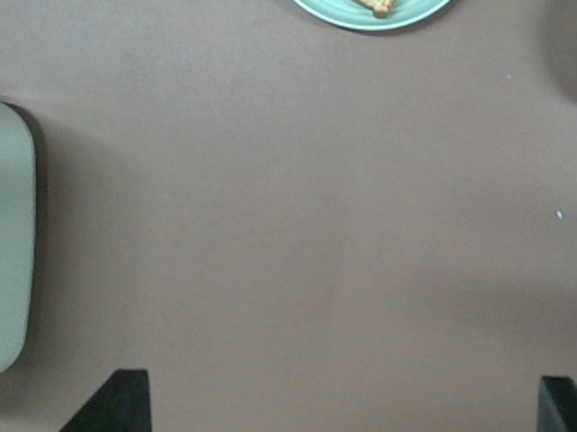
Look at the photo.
distance camera the spot at <445, 242>
(Unit: inches) A rough figure will do.
=> 23
How far away from the viewer does the spot at <106, 242> sit (inches)? A rough figure will do.
=> 25
Along the viewing direction, how far away is the spot at <400, 46> (inches)? A rough figure will do.
=> 22
Work out how far the spot at <222, 82> is from the spot at <199, 240>. (Unit: inches) A rough figure will do.
=> 6
Depth to the spot at <222, 82>, please. (Unit: inches) A rough figure will do.
=> 23
